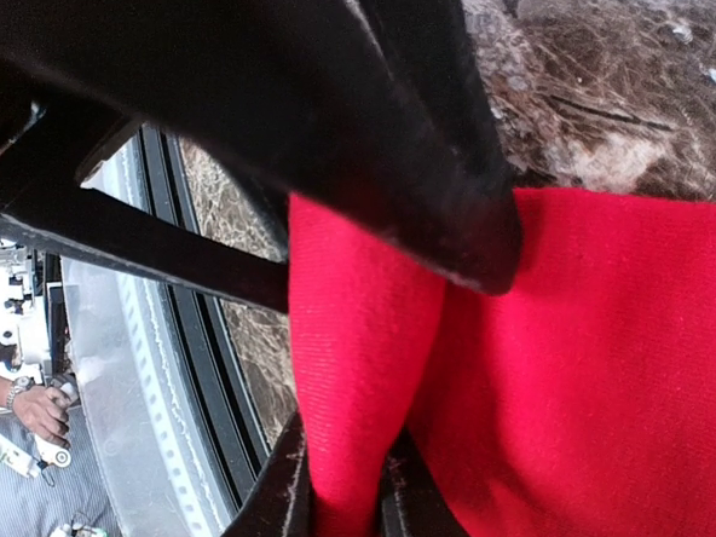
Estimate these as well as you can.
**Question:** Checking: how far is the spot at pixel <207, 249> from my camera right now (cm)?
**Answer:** 7.4

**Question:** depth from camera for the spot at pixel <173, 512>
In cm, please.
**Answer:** 21.3

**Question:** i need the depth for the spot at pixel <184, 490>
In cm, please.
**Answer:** 18.9

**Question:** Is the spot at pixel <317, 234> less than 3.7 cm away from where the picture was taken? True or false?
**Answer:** False.

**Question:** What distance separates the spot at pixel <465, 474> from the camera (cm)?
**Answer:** 7.3

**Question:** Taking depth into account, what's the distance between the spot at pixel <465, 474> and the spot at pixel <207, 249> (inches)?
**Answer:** 2.6

